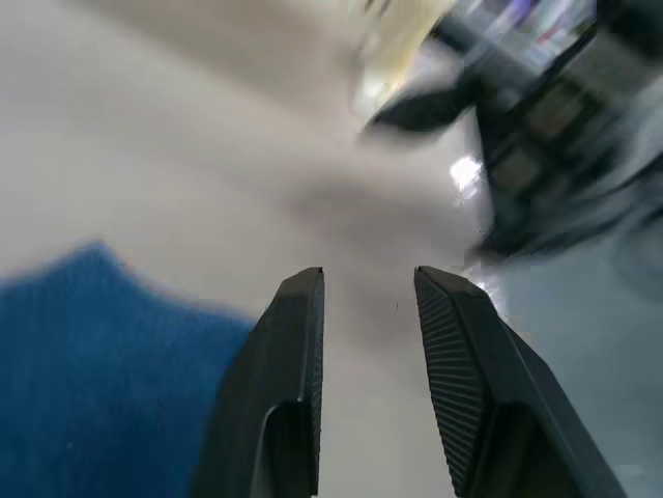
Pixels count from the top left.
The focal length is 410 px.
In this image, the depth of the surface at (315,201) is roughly 22 centimeters.
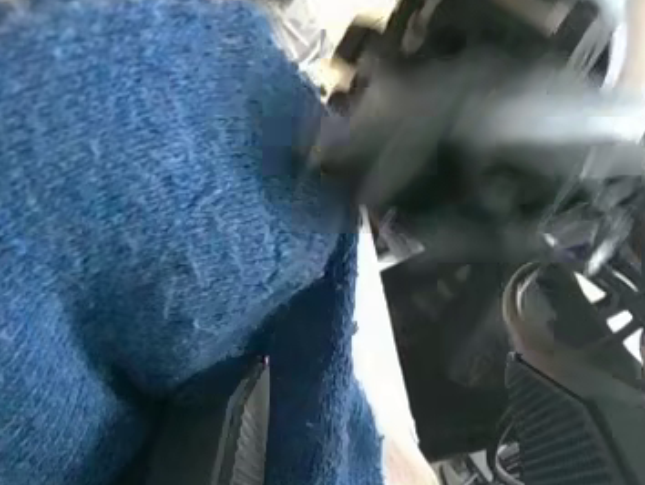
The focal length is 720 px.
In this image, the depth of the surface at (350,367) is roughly 10 centimeters.
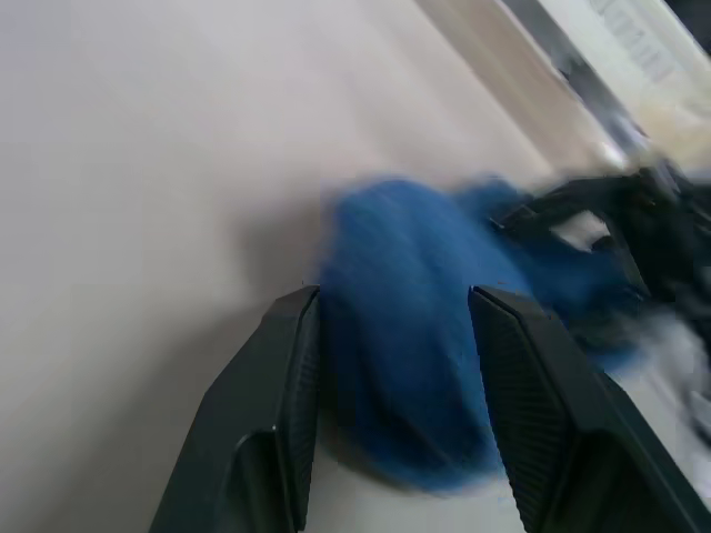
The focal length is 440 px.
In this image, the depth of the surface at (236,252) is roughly 10 centimeters.
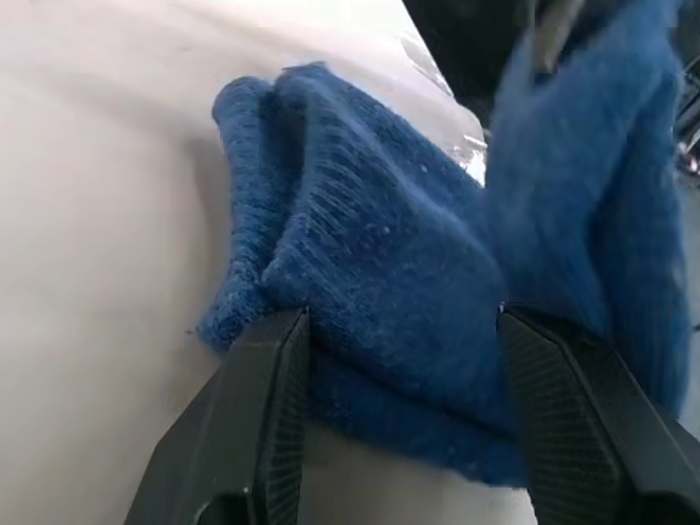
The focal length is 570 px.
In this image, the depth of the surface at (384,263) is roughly 11 centimeters.
